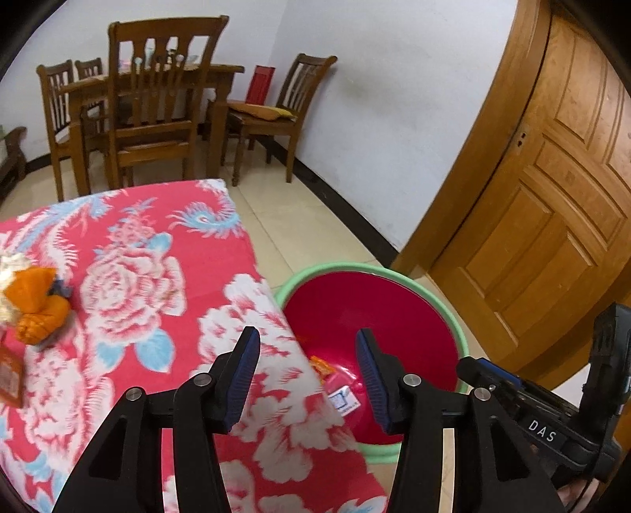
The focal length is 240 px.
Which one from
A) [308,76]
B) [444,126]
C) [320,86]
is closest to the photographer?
[444,126]

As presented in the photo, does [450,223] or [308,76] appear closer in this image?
[450,223]

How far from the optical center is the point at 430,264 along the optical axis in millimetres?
1238

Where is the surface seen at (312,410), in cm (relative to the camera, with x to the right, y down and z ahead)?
(0.2, 10.5, 15.9)

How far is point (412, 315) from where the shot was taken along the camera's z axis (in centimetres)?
33.8

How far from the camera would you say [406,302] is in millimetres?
339

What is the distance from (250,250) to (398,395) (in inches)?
8.93

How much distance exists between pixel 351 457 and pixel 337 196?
4.668ft

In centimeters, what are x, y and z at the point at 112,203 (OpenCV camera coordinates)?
(-27.9, -9.4, 24.9)

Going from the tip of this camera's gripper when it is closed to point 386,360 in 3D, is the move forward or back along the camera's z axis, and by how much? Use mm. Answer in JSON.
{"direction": "back", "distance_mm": 39}

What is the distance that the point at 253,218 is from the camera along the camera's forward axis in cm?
124.0

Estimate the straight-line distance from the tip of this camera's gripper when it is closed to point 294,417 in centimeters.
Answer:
7.6

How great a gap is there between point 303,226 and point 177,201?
3.412 feet

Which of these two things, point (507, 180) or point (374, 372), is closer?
point (374, 372)

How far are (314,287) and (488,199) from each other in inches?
43.11

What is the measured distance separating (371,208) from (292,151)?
662 mm

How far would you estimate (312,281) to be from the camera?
0.994ft

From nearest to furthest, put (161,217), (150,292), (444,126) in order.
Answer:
(150,292) < (161,217) < (444,126)

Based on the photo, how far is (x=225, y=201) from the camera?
31.9cm

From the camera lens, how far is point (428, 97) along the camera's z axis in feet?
2.532

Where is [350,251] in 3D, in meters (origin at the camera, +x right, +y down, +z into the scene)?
(0.213, -0.094, 1.263)

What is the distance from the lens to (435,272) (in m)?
1.251

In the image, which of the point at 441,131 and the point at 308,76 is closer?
the point at 441,131

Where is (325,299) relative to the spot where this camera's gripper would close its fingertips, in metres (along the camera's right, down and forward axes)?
(0.022, 0.007, 0.213)

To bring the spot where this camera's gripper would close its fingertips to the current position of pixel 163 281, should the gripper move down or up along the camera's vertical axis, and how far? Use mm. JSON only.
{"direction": "up", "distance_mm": 24}

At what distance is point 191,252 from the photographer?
0.771 feet

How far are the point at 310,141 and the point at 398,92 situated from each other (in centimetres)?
75.4
